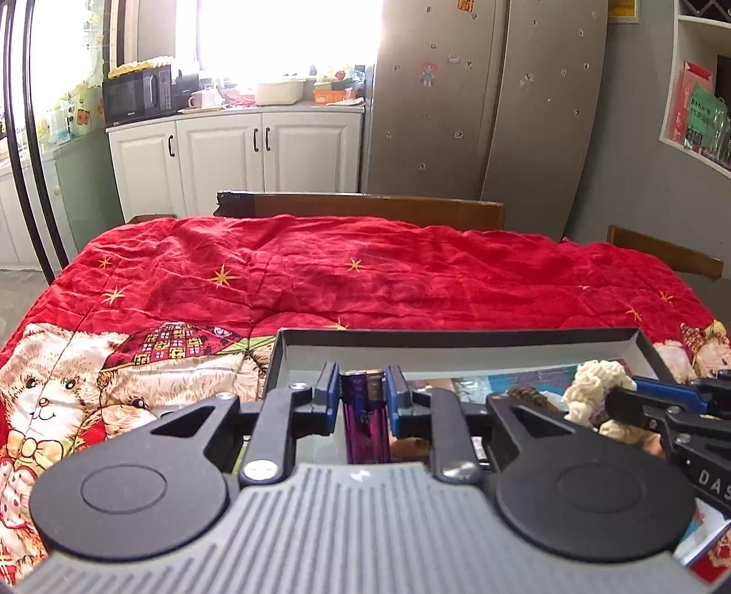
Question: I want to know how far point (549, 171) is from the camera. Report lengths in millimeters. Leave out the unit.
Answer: 1158

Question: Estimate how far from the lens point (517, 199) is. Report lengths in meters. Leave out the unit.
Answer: 1.226

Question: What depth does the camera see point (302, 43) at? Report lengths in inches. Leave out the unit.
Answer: 58.0

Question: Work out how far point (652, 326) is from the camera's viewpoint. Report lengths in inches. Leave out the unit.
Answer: 11.7

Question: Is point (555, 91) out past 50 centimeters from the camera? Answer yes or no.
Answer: Yes

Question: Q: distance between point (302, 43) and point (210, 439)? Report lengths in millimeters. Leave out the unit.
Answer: 1990

